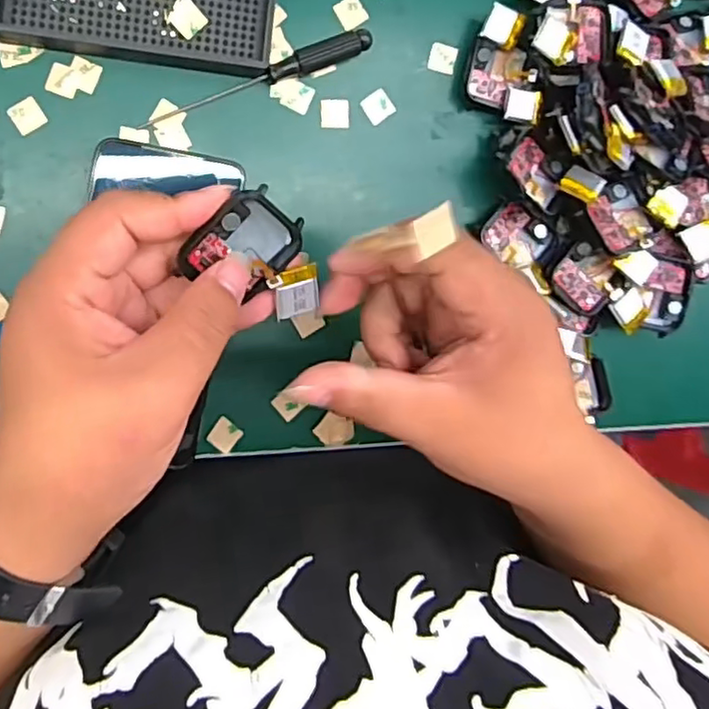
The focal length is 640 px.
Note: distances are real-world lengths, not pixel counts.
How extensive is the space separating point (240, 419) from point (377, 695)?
0.494 feet

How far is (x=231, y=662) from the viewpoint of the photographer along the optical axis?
0.251 metres

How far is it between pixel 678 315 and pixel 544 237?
8.7 centimetres

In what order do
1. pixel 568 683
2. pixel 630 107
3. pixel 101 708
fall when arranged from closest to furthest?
pixel 101 708 < pixel 568 683 < pixel 630 107

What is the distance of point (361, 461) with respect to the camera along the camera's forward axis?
1.213 feet

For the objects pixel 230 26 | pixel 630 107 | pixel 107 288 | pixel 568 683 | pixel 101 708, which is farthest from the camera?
pixel 630 107

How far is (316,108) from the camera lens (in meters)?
0.333

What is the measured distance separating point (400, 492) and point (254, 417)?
0.084 meters

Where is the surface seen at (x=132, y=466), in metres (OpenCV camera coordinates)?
(-0.075, 0.036, 0.212)

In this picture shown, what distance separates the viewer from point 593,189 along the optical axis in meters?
0.361

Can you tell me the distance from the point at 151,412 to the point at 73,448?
0.028 metres

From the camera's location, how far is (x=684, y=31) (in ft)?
1.278

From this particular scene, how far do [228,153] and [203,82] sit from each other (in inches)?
1.58

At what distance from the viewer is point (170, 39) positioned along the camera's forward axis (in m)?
0.288

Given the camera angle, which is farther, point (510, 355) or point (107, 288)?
point (510, 355)

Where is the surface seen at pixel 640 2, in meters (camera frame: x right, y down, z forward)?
(0.163, -0.206, 0.372)

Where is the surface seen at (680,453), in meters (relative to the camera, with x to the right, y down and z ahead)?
(0.528, 0.146, 1.240)

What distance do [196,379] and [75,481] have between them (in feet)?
0.168

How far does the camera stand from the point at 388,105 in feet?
1.131

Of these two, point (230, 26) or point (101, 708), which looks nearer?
point (101, 708)

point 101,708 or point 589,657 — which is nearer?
point 101,708

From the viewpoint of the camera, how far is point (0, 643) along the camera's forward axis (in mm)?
262

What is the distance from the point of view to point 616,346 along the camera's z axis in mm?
408
